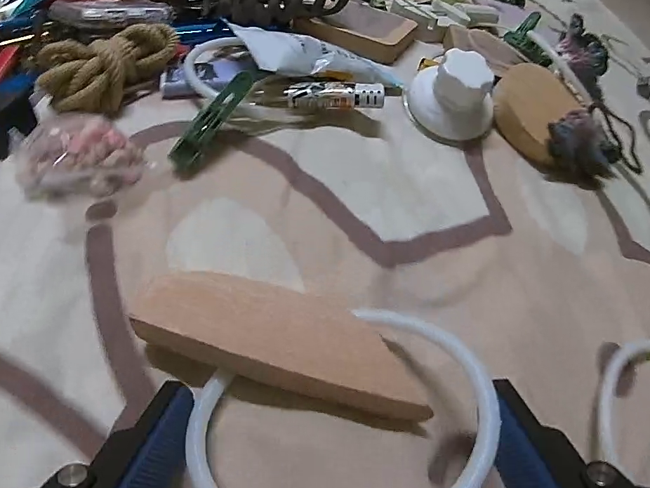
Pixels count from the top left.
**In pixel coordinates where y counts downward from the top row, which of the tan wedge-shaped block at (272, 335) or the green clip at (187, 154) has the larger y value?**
the tan wedge-shaped block

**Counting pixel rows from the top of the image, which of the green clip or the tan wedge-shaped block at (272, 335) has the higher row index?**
the tan wedge-shaped block

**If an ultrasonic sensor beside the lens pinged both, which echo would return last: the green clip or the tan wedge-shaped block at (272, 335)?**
the green clip

